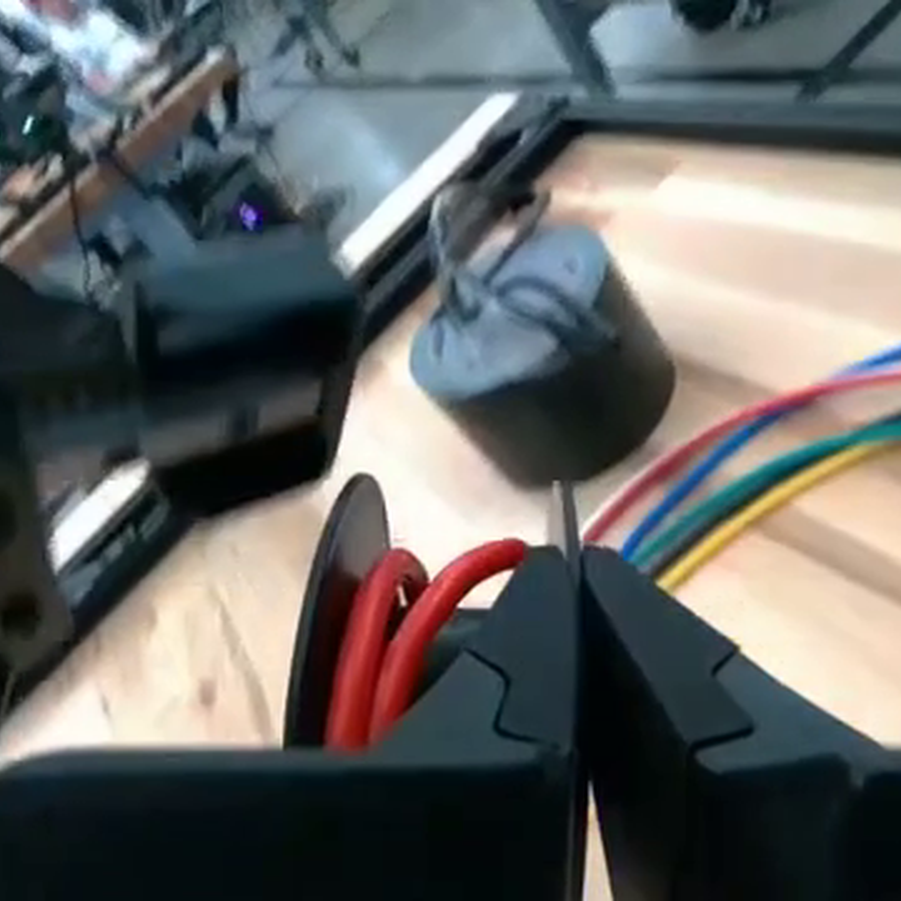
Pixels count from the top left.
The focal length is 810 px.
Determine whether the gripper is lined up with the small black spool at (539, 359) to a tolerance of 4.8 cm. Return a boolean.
true
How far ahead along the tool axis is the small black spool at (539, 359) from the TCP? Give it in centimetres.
22.3 cm
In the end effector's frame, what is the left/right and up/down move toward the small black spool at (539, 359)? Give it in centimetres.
right by 0.5 cm; down by 2.7 cm
